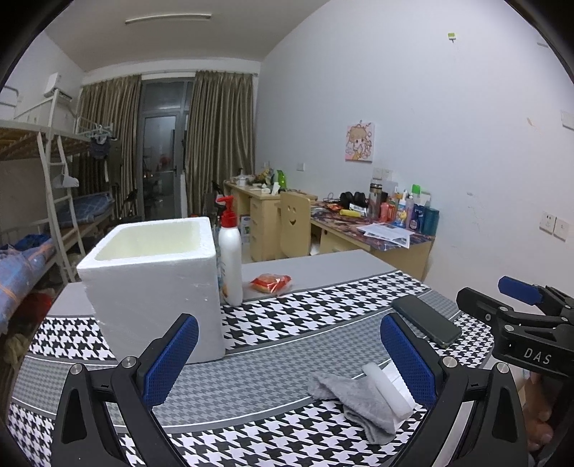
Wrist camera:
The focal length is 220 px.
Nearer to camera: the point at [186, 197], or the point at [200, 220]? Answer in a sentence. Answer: Between the point at [200, 220] and the point at [186, 197], the nearer to the camera turns out to be the point at [200, 220].
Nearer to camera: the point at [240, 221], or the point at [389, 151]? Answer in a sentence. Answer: Between the point at [389, 151] and the point at [240, 221], the nearer to the camera turns out to be the point at [389, 151].
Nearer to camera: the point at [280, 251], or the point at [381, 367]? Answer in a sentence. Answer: Between the point at [381, 367] and the point at [280, 251], the nearer to the camera turns out to be the point at [381, 367].
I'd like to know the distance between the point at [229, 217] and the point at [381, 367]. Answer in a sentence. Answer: Taking depth into account, the point at [229, 217] and the point at [381, 367] are 1.1 ft apart.
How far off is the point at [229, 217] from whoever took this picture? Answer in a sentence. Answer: From the viewpoint of this photo, the point at [229, 217] is 1.2 ft away.
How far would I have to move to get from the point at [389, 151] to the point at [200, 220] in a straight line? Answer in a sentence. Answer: Taking depth into account, the point at [389, 151] and the point at [200, 220] are 4.4 ft apart.
